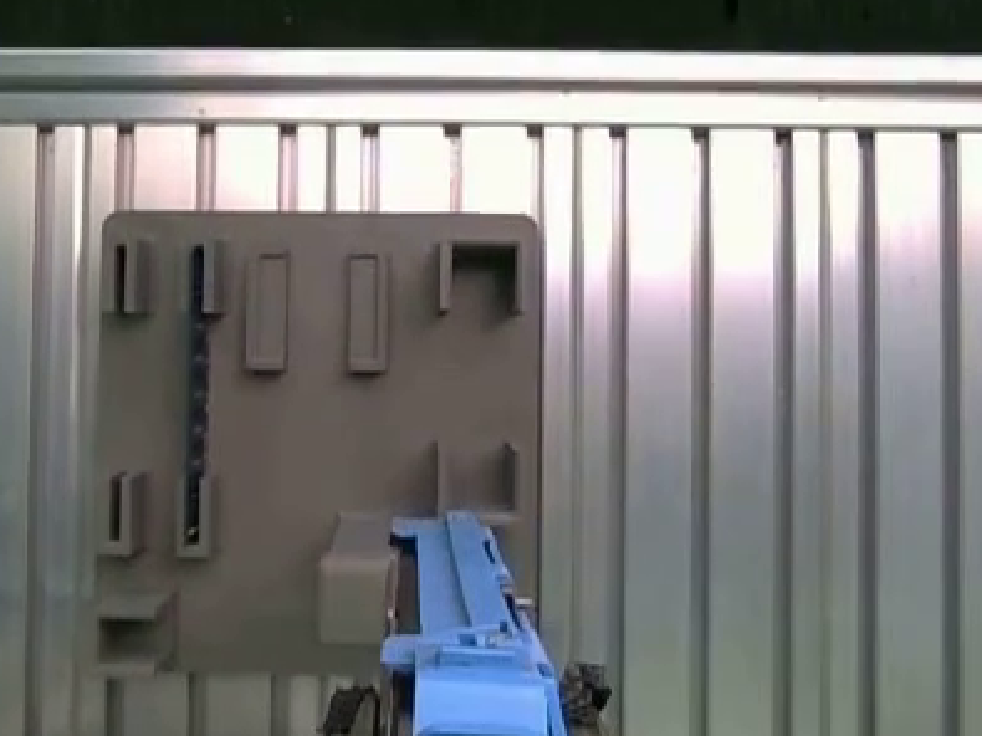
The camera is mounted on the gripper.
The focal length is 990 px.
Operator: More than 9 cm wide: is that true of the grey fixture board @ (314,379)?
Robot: Yes
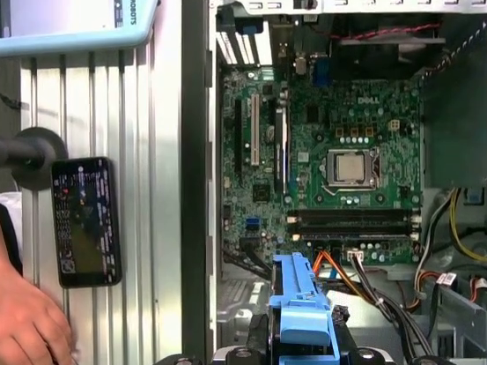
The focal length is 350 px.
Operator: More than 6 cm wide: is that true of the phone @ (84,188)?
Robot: Yes
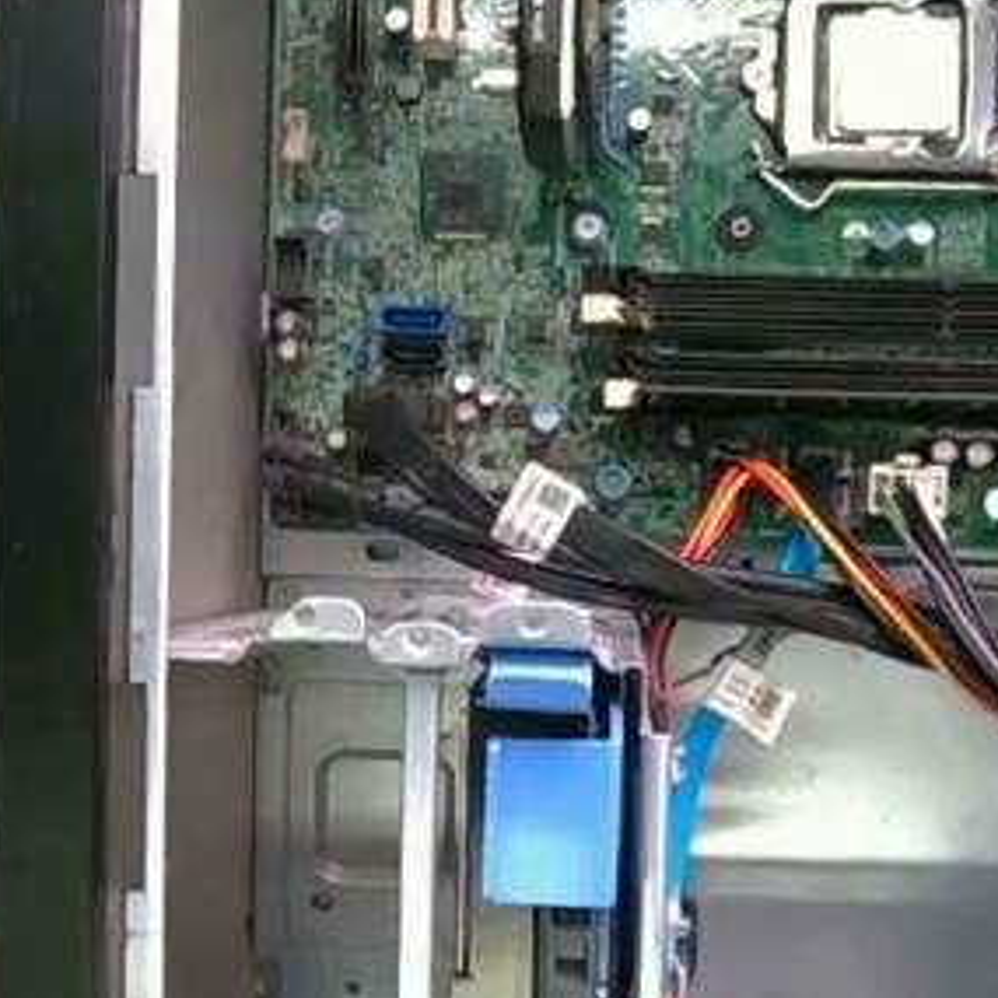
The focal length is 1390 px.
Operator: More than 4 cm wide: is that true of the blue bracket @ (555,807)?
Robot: No
